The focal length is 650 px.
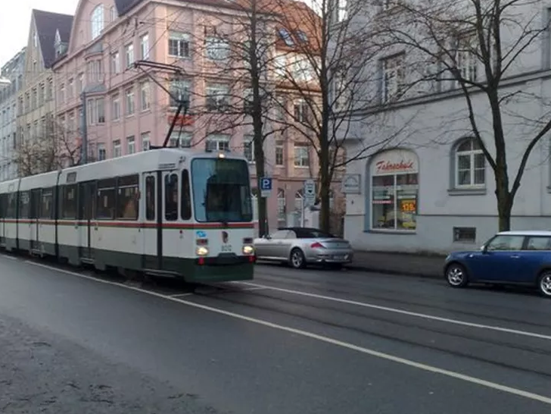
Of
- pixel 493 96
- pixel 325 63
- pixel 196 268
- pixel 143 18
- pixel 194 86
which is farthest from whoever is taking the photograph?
pixel 143 18

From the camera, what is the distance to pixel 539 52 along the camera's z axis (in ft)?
69.1

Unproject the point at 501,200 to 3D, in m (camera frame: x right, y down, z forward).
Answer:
(6.30, -0.18, 18.32)

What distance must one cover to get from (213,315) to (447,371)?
15.5 feet

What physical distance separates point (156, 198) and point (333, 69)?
10.9m

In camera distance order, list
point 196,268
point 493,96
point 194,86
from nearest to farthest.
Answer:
point 196,268 → point 493,96 → point 194,86

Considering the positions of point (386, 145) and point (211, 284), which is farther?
point (386, 145)

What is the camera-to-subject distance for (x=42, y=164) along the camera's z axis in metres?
45.2

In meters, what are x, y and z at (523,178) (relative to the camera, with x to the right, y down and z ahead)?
(8.19, -0.94, 21.73)

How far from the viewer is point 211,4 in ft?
84.2

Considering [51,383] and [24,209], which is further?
[24,209]

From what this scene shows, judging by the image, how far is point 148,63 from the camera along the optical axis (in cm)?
2348

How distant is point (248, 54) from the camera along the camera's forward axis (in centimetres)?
2348

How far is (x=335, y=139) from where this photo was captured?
25.8 meters

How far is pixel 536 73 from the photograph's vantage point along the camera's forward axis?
21.0 metres

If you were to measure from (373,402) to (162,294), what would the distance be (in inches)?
320

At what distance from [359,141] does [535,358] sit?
2048 centimetres

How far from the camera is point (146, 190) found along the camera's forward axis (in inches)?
568

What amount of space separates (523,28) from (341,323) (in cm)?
1446

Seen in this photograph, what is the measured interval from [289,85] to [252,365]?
19.0m

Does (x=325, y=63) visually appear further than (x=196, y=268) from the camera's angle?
Yes

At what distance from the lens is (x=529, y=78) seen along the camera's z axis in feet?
69.6

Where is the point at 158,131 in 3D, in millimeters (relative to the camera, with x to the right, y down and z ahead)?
(-7472, -4809, 41053)
